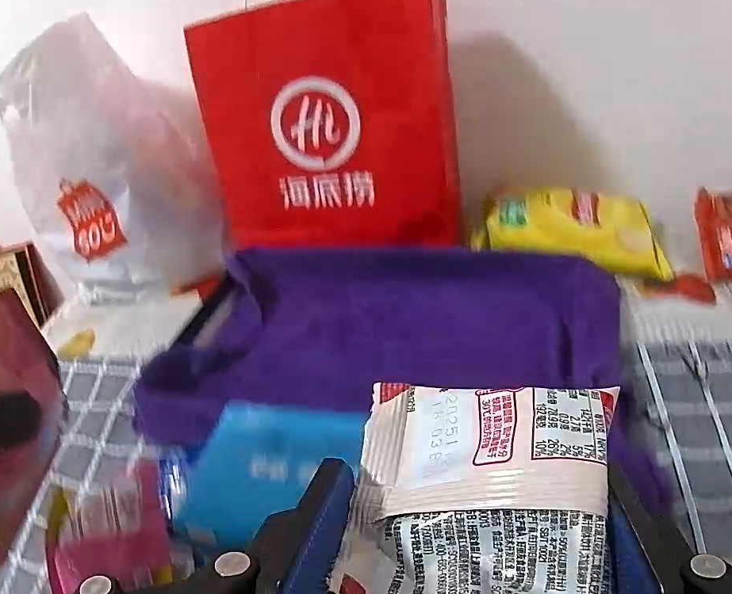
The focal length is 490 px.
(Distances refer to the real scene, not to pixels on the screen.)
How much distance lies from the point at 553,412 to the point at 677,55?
498mm

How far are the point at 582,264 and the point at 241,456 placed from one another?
0.994ft

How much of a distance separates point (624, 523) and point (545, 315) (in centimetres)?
30.8

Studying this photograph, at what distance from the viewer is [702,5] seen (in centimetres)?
35.5

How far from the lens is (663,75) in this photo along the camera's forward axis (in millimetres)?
413

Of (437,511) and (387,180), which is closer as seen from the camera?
(437,511)

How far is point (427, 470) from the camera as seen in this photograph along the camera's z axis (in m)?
0.103

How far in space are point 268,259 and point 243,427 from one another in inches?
9.70

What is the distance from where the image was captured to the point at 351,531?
102 millimetres

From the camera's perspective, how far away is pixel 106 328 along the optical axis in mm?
497

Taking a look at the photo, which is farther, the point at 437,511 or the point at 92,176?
the point at 92,176

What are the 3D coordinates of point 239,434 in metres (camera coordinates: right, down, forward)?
(-0.073, 0.074, 0.259)

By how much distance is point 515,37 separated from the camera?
441 millimetres

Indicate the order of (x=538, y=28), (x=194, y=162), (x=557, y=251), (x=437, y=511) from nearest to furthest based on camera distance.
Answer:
1. (x=437, y=511)
2. (x=557, y=251)
3. (x=538, y=28)
4. (x=194, y=162)

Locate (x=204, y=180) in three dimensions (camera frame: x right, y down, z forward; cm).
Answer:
(-18.0, -12.7, 50.5)

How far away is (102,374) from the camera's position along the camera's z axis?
41.2 cm

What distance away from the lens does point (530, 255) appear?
15.84 inches

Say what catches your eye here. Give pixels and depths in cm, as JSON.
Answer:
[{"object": "blue packet", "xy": [277, 463], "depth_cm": 23.7}, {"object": "purple cloth bin", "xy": [428, 321], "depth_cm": 39.8}, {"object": "white snack packet", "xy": [492, 504], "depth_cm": 9.0}, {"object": "red paper bag", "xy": [325, 122], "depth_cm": 40.8}, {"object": "yellow snack packet", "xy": [580, 225], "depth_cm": 42.3}]
